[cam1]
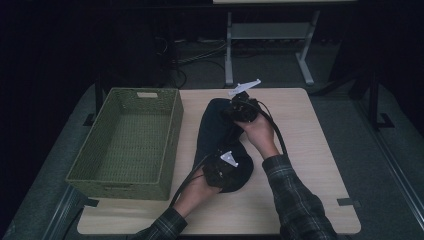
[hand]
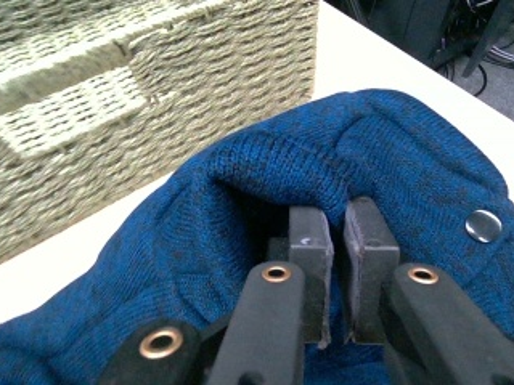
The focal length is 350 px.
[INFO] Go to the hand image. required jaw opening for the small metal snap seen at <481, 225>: 0.010m
